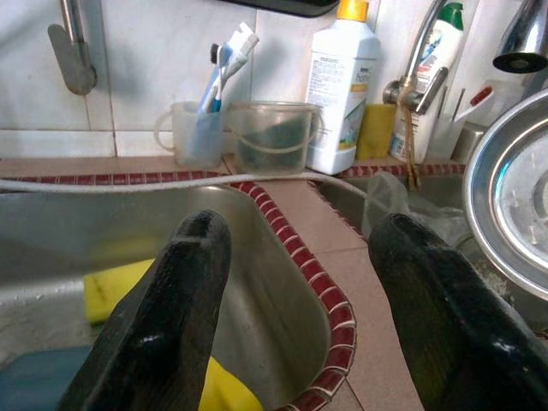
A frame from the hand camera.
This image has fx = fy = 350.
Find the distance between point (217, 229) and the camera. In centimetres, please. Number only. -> 9.7
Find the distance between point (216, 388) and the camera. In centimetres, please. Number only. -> 25.3
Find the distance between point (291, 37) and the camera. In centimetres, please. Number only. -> 49.1
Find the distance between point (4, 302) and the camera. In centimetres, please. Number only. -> 40.7
